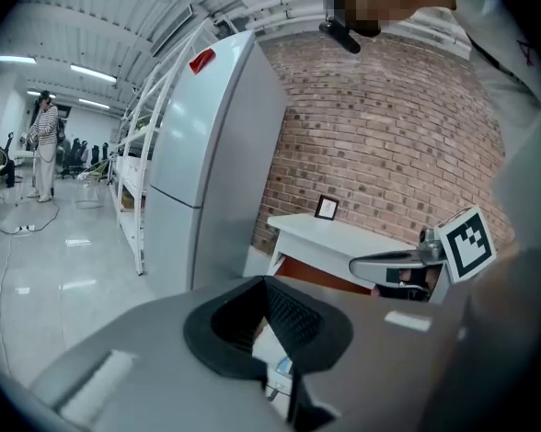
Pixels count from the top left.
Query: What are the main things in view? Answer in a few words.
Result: Fridge, shelving, desk, picture frame, brick wall, people, gripper
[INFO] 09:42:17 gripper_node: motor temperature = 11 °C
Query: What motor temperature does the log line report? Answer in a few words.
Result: 11 °C
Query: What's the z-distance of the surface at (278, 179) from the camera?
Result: Approximately 95.6 cm.
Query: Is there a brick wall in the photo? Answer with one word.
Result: Yes
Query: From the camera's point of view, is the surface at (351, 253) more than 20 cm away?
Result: Yes.
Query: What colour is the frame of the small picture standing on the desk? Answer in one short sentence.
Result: The picture frame is black.
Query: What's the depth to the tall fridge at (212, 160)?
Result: Approximately 47.3 cm.
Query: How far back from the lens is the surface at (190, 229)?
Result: Approximately 49.2 cm.
